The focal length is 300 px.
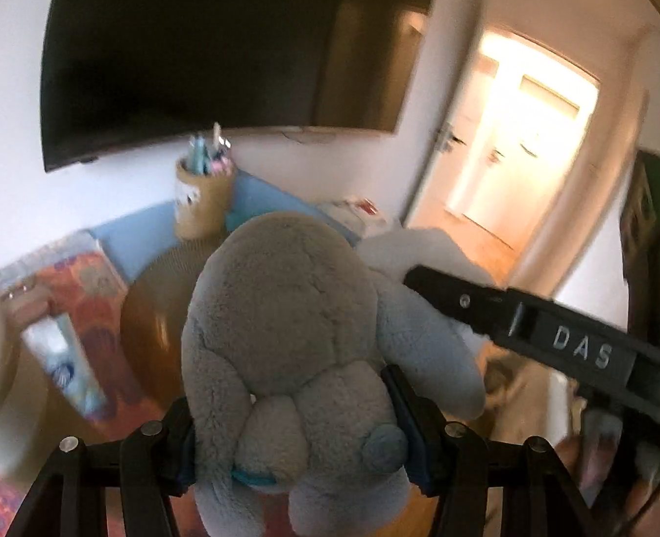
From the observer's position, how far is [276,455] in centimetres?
6.9

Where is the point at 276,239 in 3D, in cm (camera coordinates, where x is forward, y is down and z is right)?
(9.1, -0.9, -1.6)

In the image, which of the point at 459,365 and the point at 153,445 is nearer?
the point at 153,445

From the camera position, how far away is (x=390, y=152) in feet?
3.929

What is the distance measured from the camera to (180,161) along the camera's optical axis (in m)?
0.399

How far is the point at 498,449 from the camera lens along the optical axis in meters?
0.066

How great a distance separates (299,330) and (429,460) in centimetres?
5.3

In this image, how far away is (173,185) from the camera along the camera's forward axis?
1.610 ft

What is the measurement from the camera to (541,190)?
2748 mm

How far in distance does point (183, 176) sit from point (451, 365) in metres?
0.410

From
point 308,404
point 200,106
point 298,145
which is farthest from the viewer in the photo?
point 298,145

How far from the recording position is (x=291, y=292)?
0.289 ft

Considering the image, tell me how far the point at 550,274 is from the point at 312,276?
8.093 ft

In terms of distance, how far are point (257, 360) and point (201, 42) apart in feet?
1.404

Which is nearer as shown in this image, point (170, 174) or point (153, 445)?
point (153, 445)

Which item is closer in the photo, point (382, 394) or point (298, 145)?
point (382, 394)

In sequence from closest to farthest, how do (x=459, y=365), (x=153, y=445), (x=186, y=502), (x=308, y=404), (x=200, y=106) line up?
1. (x=153, y=445)
2. (x=308, y=404)
3. (x=459, y=365)
4. (x=186, y=502)
5. (x=200, y=106)

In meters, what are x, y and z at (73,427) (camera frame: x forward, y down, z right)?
(0.163, 0.136, -0.222)

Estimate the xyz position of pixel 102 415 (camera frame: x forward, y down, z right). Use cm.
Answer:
(19.2, 13.2, -20.6)

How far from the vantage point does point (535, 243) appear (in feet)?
6.787

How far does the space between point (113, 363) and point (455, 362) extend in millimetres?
302

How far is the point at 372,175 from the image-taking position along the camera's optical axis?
3.929 feet

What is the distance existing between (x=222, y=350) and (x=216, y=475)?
0.122 feet
